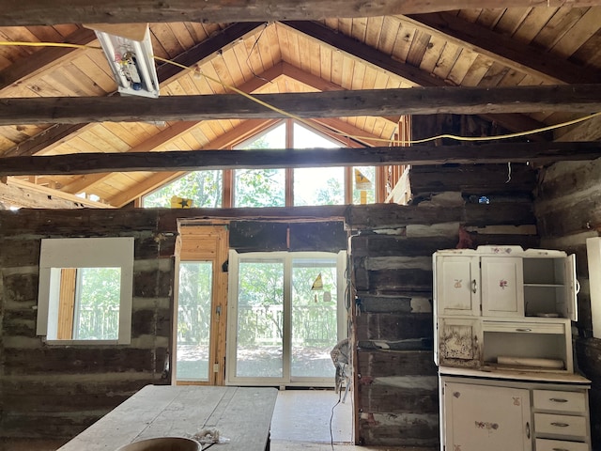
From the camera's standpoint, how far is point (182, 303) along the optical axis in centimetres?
672

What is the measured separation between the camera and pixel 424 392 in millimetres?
4016

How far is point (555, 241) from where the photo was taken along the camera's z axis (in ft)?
12.5

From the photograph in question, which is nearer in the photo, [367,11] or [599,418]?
[367,11]

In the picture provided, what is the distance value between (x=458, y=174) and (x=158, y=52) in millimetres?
3145

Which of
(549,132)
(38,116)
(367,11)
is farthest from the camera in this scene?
(549,132)

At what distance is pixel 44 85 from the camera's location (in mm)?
3766

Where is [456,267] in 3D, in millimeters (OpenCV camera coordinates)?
(1376, 368, 3705)

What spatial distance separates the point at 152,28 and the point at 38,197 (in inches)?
110

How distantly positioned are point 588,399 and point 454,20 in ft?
9.94

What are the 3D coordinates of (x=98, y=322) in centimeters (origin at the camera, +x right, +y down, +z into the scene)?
(-272, 130, 565)

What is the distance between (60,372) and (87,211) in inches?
65.6

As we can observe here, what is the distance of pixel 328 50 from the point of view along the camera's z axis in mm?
4363

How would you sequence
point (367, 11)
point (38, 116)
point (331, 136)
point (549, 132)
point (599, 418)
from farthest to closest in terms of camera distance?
point (331, 136), point (549, 132), point (599, 418), point (38, 116), point (367, 11)

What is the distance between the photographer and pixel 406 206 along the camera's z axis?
4.23 metres

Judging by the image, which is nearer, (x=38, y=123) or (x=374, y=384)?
(x=38, y=123)

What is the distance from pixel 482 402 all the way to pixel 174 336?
2.95 meters

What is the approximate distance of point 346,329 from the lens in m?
6.55

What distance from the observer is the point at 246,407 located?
2408 mm

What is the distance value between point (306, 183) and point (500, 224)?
294cm

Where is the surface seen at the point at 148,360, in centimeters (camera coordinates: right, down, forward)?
(-154, 137, 428)

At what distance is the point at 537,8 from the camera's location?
2.75m

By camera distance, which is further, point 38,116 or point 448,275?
point 448,275
